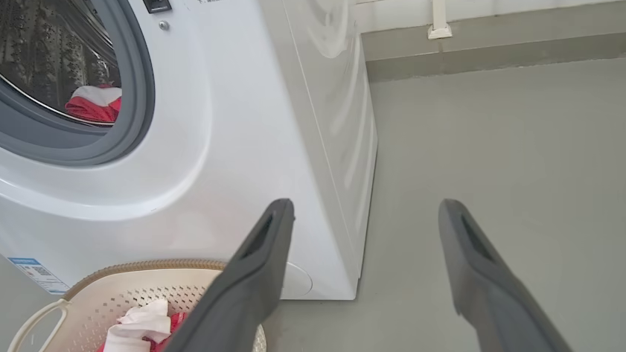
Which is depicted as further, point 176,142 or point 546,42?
point 546,42

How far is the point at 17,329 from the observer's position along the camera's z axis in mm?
743

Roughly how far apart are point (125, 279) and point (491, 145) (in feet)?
2.482

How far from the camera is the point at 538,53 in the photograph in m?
0.998

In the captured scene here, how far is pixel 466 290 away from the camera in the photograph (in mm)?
84

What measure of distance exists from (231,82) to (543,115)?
2.629ft

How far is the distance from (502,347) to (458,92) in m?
1.053

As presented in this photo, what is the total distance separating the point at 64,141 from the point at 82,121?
5.5 centimetres

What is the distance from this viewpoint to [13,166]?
52.8 centimetres

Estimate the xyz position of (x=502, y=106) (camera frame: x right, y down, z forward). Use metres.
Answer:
(0.488, -0.180, 0.903)

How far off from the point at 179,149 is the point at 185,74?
10.0 cm

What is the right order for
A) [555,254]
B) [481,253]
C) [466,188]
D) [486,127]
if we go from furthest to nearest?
[486,127] > [466,188] > [555,254] > [481,253]

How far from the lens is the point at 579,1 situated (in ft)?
3.683

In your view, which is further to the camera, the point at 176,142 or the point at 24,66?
the point at 24,66

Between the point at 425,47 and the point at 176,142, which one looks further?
the point at 425,47

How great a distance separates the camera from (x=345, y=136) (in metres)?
0.549

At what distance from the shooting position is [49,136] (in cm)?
51.1

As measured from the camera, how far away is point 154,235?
535 mm

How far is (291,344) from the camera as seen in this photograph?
0.561 metres

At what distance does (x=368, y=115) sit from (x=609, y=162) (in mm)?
494

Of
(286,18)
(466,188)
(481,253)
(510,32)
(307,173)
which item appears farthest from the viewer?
(510,32)

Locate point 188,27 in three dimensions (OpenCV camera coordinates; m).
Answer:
(-0.107, -0.129, 0.331)

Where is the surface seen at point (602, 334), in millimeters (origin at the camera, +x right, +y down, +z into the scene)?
(387, 214, 442)
